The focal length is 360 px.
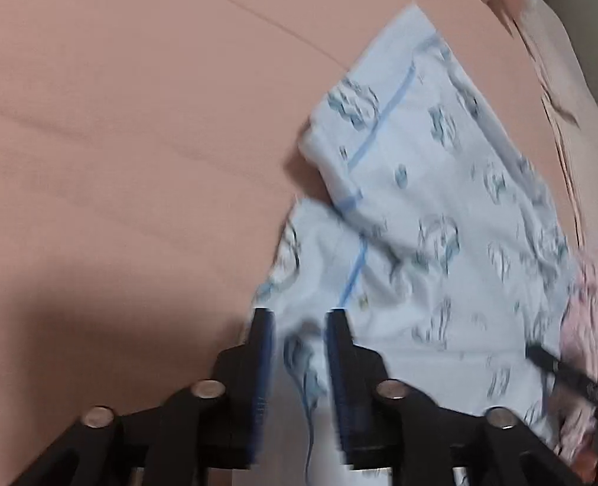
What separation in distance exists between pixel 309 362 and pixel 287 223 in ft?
0.225

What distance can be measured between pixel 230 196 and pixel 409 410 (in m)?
0.127

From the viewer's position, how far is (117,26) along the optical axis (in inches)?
5.86

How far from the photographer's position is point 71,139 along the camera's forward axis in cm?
13.0

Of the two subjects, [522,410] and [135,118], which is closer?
[135,118]

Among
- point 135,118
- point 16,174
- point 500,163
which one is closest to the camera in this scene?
point 16,174

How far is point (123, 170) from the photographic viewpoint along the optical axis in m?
0.142

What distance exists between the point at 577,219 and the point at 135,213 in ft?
2.397

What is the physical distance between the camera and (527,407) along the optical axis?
0.273 meters

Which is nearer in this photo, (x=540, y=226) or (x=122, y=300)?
(x=122, y=300)

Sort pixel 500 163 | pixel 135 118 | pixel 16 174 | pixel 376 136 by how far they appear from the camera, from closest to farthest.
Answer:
pixel 16 174 → pixel 135 118 → pixel 376 136 → pixel 500 163

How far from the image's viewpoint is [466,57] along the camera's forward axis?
1.275 feet

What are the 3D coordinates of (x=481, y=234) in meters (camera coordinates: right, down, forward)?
(0.152, -0.005, 0.277)

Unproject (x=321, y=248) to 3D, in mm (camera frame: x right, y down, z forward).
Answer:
(11, 3, 184)

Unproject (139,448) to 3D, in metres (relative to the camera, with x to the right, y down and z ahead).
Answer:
(-0.034, 0.045, 0.065)

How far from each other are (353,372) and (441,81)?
0.276 meters

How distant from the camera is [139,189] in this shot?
146 millimetres

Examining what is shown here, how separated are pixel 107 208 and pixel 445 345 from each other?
0.697ft

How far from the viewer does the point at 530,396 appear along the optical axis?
280mm

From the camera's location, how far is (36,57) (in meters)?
0.123

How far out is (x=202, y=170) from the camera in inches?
6.47

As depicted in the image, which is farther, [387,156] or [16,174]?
[387,156]

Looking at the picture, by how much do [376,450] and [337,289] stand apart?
115 mm
